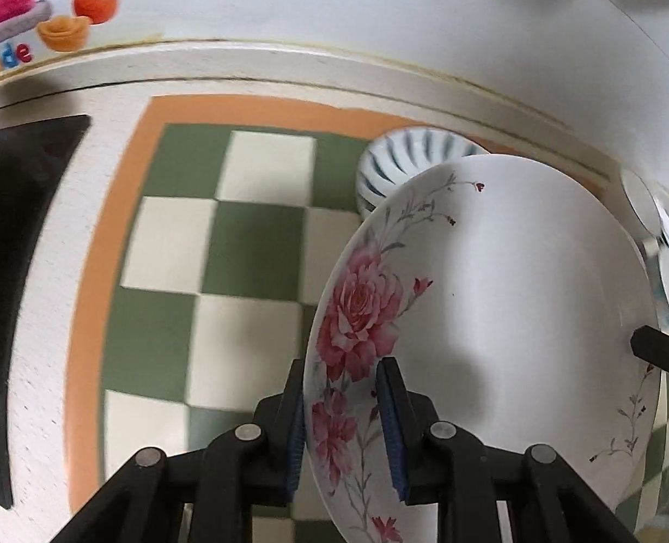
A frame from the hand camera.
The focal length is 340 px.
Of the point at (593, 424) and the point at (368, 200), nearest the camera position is the point at (593, 424).
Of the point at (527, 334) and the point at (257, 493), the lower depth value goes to the point at (257, 493).
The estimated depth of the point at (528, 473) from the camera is 6 cm.
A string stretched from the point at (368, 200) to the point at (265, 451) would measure 24 cm.
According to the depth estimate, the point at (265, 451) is 7 cm from the camera.
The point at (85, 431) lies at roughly 19 cm from the camera.
